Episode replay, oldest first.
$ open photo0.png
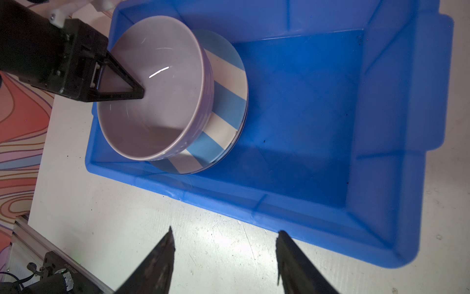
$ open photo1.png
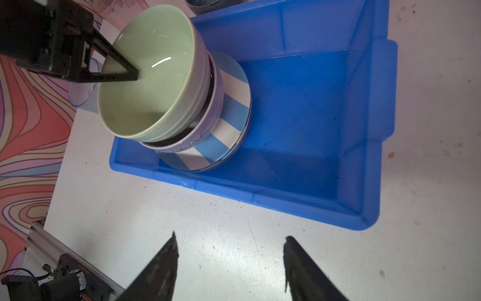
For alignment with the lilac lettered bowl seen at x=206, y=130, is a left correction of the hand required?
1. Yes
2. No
1

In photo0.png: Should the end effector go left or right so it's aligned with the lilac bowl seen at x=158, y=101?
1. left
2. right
1

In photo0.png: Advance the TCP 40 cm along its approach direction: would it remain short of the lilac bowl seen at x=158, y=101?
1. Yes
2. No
2

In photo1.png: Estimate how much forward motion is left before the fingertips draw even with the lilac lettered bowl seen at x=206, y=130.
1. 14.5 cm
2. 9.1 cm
1

